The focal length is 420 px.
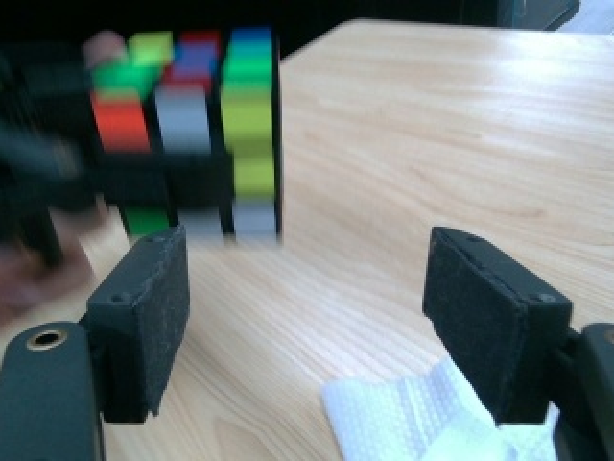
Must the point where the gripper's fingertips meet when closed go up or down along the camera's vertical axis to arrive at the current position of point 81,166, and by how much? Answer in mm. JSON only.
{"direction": "up", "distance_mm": 25}

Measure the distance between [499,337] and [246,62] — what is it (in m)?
0.104

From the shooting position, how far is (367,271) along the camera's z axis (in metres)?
0.269

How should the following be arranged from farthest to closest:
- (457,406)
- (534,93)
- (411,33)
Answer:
1. (411,33)
2. (534,93)
3. (457,406)

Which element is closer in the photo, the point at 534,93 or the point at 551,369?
the point at 551,369

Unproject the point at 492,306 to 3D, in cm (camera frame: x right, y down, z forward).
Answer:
(3.3, 1.4, 7.7)

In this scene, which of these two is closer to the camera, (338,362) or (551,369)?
(551,369)

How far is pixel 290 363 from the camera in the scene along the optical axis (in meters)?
0.234

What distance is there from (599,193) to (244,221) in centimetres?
24.6

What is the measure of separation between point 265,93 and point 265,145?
0.014 metres

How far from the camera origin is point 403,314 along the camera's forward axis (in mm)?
241

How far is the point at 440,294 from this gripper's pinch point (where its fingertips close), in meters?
0.035

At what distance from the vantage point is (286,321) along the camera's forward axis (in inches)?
10.02

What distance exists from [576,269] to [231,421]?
0.668 feet

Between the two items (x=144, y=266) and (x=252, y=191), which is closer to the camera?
(x=144, y=266)

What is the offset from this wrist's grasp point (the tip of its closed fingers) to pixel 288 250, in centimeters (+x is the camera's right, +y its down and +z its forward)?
(-1.3, 0.8, 18.5)

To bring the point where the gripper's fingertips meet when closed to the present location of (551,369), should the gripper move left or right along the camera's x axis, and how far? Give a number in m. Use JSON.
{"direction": "right", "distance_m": 0.040}

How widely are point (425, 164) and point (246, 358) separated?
0.200 metres

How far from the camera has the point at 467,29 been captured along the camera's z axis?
486 millimetres

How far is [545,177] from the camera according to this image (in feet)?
0.962

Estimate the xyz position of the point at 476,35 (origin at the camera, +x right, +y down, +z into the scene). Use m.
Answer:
(0.184, -0.213, 0.469)

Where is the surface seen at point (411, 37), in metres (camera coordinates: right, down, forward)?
(0.123, -0.230, 0.506)

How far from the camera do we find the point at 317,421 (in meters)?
0.208

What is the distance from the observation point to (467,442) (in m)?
0.188

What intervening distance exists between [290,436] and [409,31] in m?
0.485

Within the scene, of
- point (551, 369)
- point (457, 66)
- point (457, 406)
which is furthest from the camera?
point (457, 66)

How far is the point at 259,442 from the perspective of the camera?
0.206 m
